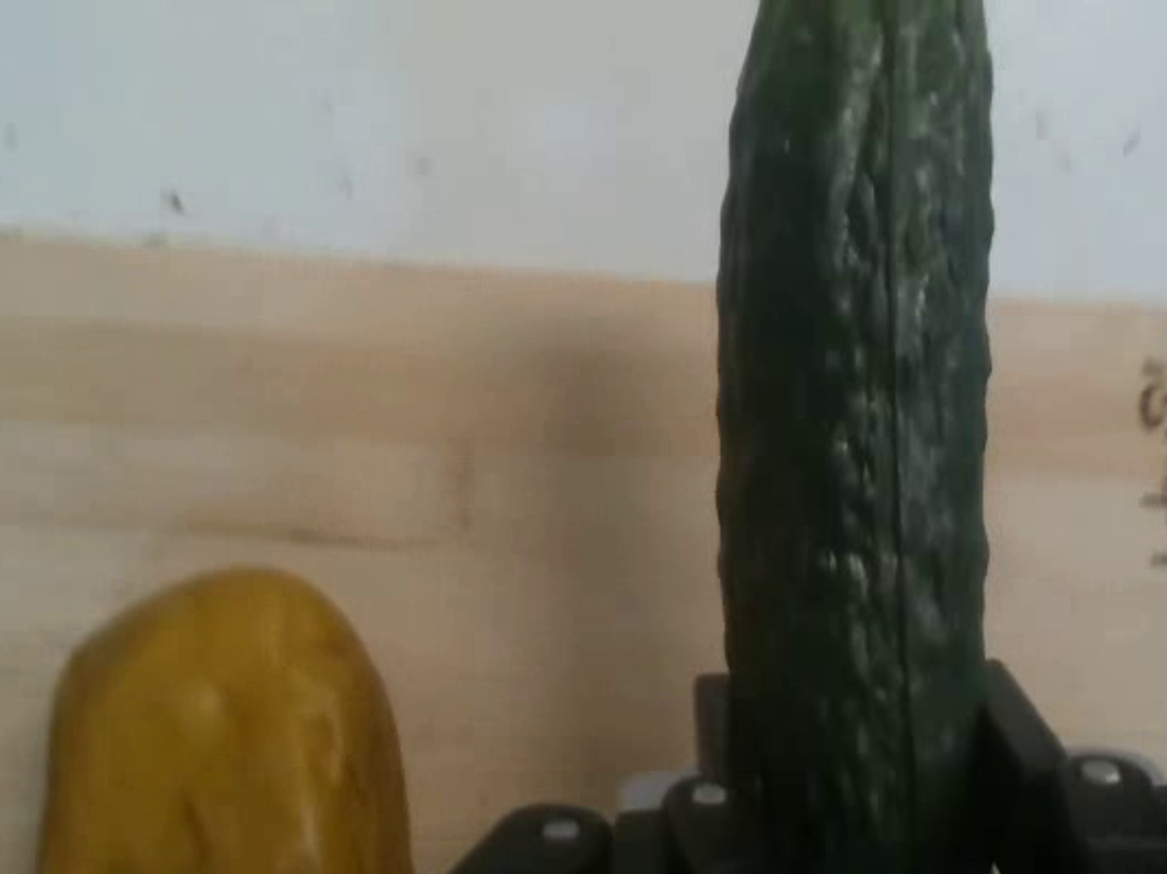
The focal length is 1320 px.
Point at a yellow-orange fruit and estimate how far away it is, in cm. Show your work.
Position in the image: (222, 798)
Opposite edges: (42, 809), (408, 809)
Apparent size = 408 − 42 = 366 px
Actual size ≈ 5.9 cm
Depth = focal length × actual size ÷ apparent size = 1320 × 5.9 ÷ 366 = 21.3 cm
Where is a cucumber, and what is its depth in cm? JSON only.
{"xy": [857, 502], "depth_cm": 15.1}
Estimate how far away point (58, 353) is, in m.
0.289
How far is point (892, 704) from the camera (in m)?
0.151
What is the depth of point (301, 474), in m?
0.282
